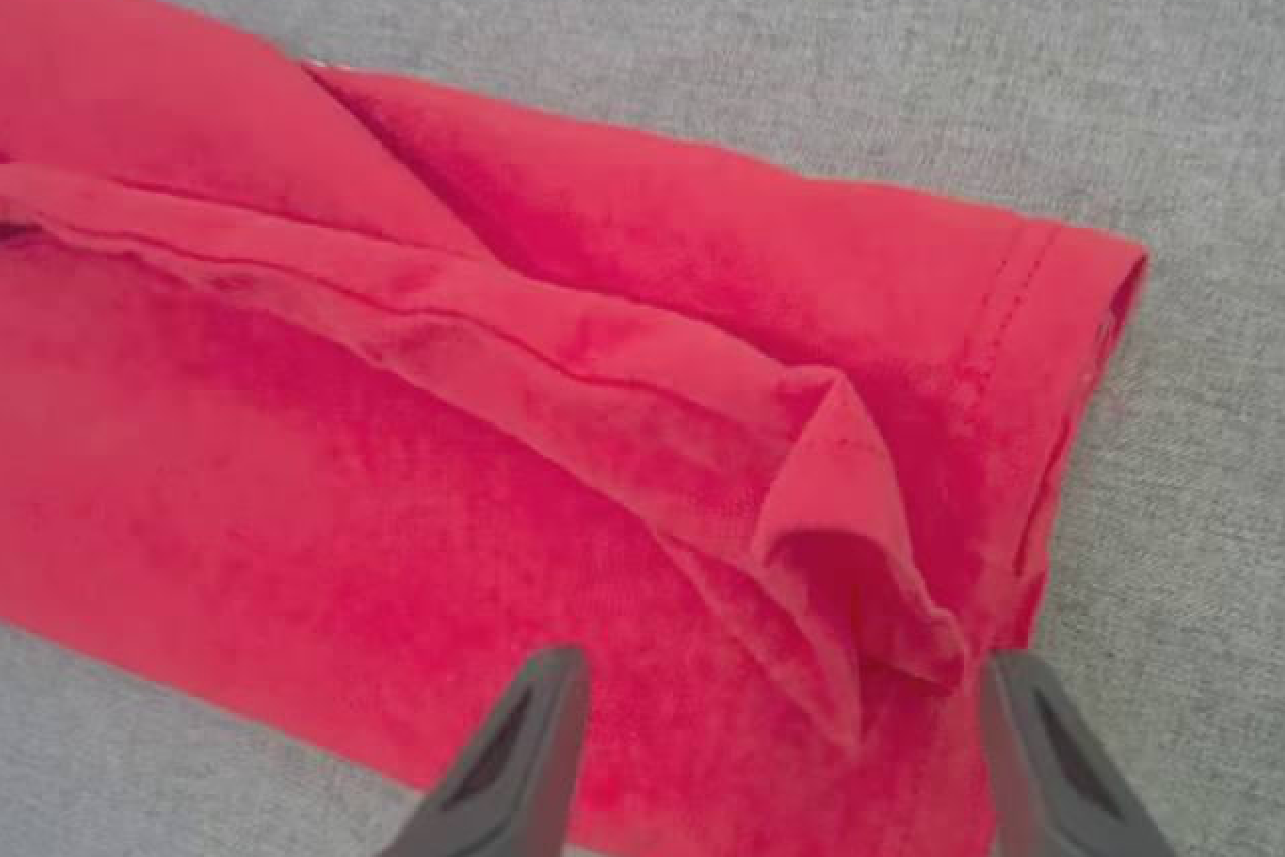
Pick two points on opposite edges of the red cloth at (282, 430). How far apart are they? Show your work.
Physical size ≈ 11.7 cm
Edge pixels: (209, 700), (380, 76)
Size in pixels = sqrt((380 - 209)^2 + (700 - 76)^2) = 647 px
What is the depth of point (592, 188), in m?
0.16
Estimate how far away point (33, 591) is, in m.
0.20
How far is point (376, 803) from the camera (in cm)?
17.2
